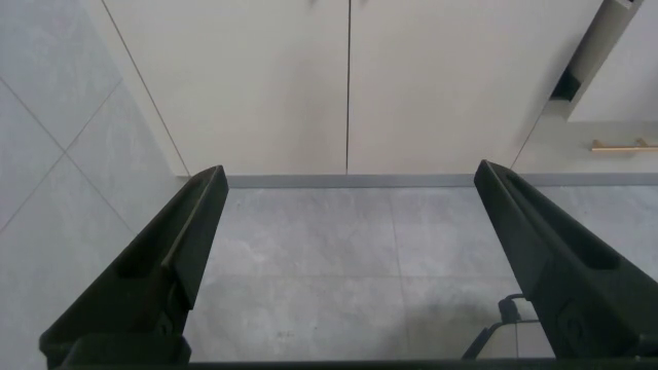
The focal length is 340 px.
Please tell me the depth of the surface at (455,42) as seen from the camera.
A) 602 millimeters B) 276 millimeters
A
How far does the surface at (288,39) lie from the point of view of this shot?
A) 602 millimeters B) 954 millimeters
A
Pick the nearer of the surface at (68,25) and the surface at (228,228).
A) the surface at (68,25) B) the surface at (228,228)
A
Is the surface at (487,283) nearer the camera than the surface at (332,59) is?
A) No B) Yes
A
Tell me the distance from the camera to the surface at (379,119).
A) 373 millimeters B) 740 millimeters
B
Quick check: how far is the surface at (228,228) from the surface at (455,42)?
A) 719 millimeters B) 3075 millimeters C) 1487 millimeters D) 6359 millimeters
A
